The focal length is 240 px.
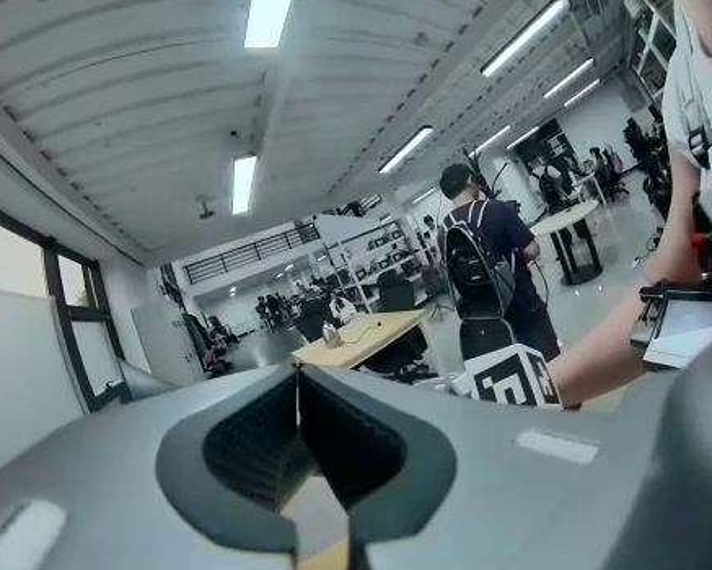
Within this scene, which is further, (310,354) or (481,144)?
(481,144)

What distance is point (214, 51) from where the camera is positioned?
89.1 centimetres

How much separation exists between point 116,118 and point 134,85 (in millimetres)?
299

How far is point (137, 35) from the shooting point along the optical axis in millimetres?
518

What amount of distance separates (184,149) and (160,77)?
0.788m

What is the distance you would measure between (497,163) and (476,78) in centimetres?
208.8

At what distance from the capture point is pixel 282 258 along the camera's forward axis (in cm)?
460.2

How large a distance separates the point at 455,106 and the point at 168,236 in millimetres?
4843

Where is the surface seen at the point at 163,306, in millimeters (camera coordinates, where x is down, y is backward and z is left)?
(323, -2231, 2097)

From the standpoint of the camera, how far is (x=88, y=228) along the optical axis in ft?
4.718

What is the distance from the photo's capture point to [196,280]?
388.8 cm

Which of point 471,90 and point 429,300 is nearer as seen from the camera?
point 471,90

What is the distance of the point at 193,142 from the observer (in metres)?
1.546

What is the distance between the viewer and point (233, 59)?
102.7 cm

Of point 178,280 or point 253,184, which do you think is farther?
point 178,280

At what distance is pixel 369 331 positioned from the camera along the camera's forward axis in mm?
2192

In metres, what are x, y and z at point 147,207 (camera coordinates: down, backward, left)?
(-0.808, -2.005, 2.277)

